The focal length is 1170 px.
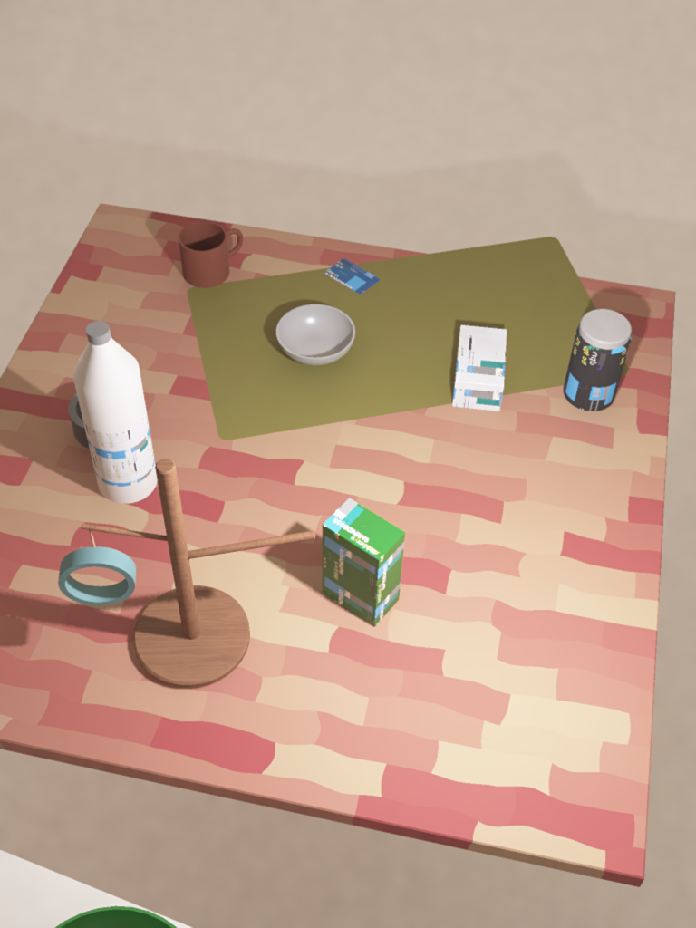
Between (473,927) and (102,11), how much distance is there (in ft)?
11.550

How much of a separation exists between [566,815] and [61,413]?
0.971 m

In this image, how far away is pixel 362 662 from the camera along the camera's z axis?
1.560 meters

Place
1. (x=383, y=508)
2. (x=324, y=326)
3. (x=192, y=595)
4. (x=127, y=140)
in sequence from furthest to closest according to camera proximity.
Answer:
(x=127, y=140)
(x=324, y=326)
(x=383, y=508)
(x=192, y=595)

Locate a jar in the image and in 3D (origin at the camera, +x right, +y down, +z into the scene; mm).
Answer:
(597,360), at (378, -157, 1768)

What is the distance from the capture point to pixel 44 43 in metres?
4.187

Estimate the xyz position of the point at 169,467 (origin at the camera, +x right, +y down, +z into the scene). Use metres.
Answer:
(-0.198, 0.004, 1.300)

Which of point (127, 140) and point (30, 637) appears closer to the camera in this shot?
point (30, 637)

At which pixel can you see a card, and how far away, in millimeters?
[352, 275], 2060 millimeters

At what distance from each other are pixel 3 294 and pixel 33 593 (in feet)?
6.267

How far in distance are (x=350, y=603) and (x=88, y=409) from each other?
442mm

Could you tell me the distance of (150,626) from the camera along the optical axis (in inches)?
61.94

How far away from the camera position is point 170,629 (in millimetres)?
1571

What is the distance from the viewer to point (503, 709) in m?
1.519

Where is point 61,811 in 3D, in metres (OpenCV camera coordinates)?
(-0.576, 0.698, 2.346)

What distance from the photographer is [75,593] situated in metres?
1.449

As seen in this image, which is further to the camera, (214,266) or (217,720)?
(214,266)

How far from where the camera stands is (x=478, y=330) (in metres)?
1.893

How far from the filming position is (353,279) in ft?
6.738
